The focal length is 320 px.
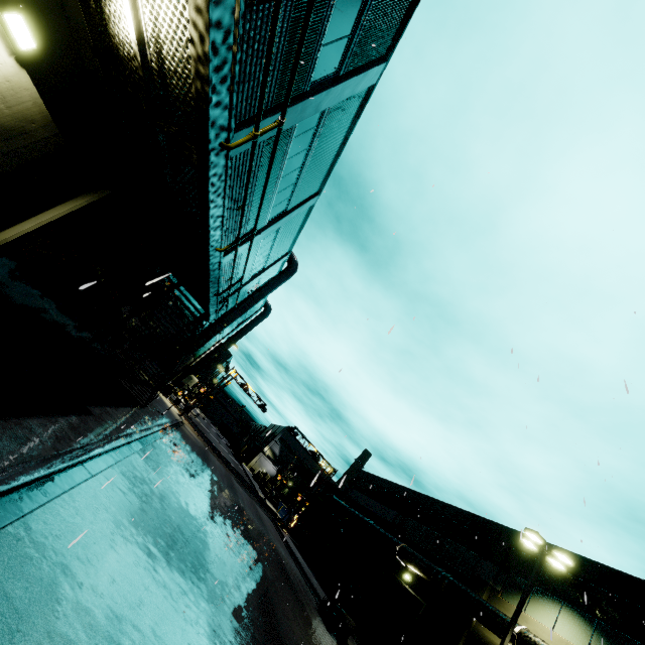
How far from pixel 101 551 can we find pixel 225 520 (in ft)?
40.1

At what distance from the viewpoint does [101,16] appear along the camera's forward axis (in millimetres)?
4555

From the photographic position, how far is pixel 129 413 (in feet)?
49.5

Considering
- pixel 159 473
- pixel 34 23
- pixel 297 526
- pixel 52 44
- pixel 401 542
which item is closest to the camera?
pixel 34 23

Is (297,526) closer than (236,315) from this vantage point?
No

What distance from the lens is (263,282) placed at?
97.1ft

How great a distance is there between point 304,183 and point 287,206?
1635 millimetres

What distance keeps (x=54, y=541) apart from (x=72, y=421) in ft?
14.0

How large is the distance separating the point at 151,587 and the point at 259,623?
532cm

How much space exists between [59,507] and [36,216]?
19.1 ft

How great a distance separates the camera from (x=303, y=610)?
16078 millimetres

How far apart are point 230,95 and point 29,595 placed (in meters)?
6.49

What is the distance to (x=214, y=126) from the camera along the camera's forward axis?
387 cm

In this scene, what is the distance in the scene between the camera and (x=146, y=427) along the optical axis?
15.9m

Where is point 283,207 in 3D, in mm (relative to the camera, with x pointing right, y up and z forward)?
(-2113, 6284, 17562)

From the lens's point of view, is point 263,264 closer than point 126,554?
No

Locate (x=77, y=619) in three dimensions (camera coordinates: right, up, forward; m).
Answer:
(-3.28, -3.97, 4.31)

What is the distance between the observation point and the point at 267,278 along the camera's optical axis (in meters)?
29.4

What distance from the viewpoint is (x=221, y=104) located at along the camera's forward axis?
12.0 ft

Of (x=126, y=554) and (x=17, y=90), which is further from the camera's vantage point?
(x=126, y=554)

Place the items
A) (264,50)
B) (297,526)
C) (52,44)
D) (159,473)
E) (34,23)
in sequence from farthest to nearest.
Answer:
1. (297,526)
2. (159,473)
3. (264,50)
4. (52,44)
5. (34,23)

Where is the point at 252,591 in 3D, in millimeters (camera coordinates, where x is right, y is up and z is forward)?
(-2501, -9590, 11516)

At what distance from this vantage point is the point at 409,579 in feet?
74.1
